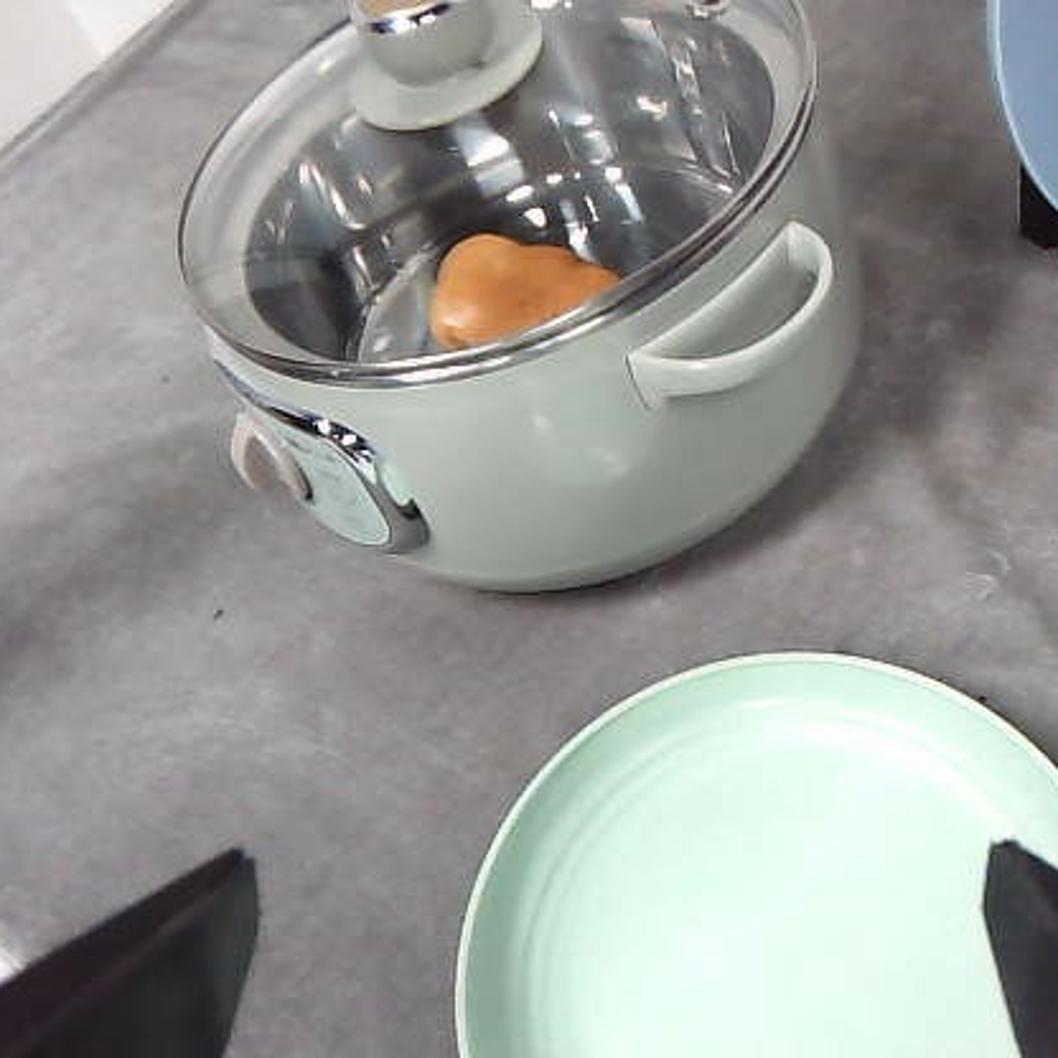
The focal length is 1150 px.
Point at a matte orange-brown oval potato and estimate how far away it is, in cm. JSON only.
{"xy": [502, 286], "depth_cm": 42.9}
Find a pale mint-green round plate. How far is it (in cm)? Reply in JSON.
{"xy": [733, 1016], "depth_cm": 35.1}
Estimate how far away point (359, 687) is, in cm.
46.9
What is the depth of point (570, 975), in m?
0.370
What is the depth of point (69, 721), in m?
0.503
